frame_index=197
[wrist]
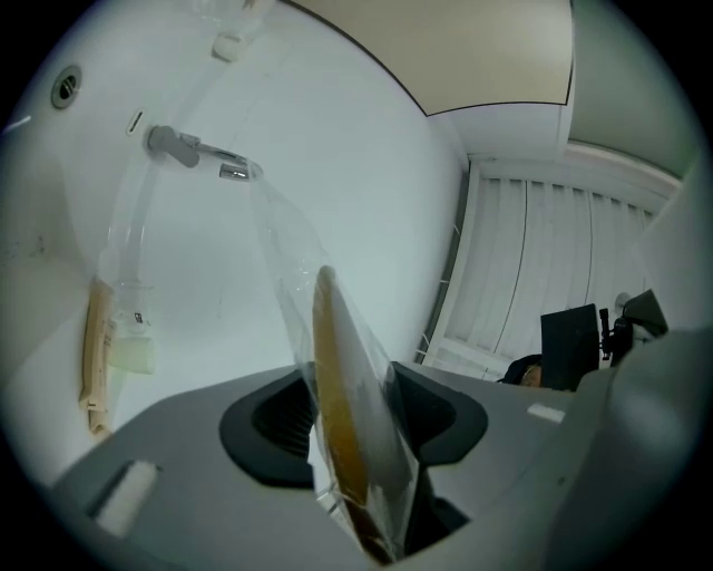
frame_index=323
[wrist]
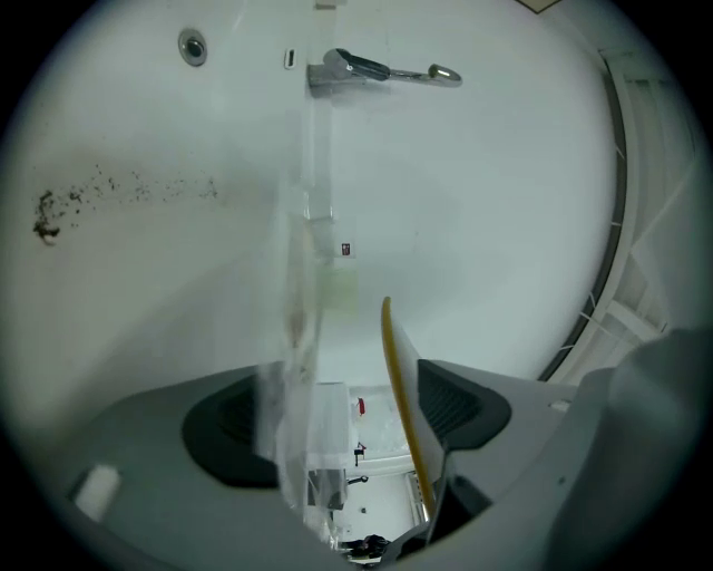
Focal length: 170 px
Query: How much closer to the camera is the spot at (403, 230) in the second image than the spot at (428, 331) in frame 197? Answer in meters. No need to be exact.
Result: 1.2 meters
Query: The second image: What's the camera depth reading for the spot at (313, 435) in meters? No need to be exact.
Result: approximately 0.4 meters
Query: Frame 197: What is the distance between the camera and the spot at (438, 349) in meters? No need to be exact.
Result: approximately 1.4 meters
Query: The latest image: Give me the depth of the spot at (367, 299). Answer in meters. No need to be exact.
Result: approximately 0.5 meters
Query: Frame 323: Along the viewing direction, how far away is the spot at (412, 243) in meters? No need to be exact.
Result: approximately 0.4 meters
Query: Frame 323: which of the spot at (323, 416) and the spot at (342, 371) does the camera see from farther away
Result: the spot at (342, 371)
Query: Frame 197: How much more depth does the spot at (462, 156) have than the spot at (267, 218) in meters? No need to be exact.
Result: approximately 0.9 meters
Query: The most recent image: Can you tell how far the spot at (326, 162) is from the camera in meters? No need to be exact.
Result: approximately 0.3 meters
